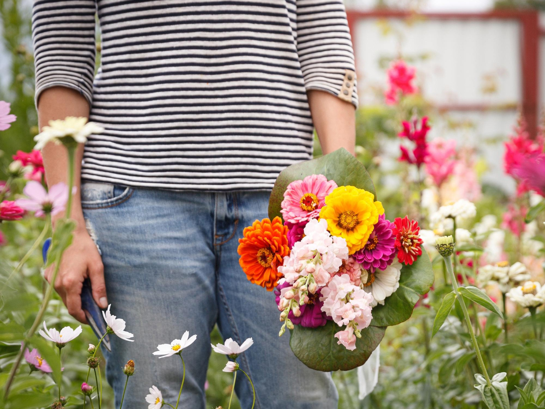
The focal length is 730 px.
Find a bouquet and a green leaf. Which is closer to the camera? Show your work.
Bouquet: at (334, 261), depth ≈ 100.2 cm
Green leaf: at (325, 167), depth ≈ 112.4 cm
Comparison: 100.2 < 112.4
Closer: bouquet
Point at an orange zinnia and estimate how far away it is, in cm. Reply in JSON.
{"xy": [264, 251], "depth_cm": 107.5}
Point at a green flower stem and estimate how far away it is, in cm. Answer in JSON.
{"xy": [467, 319], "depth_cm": 105.5}
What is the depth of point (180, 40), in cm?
130.2
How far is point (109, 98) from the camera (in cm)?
134.3
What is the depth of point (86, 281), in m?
1.27
